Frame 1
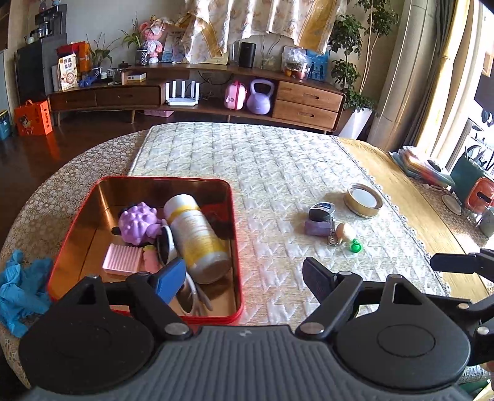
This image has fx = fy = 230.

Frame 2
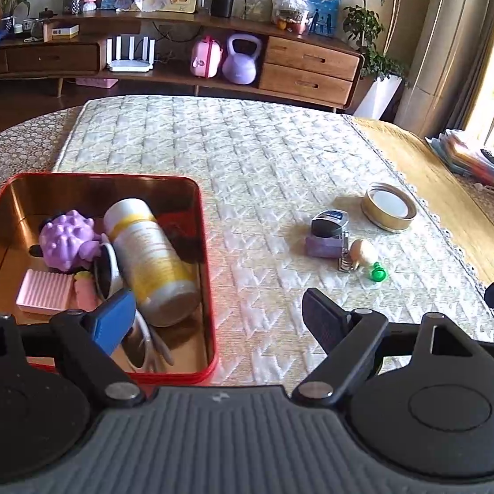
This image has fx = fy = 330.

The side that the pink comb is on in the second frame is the left.
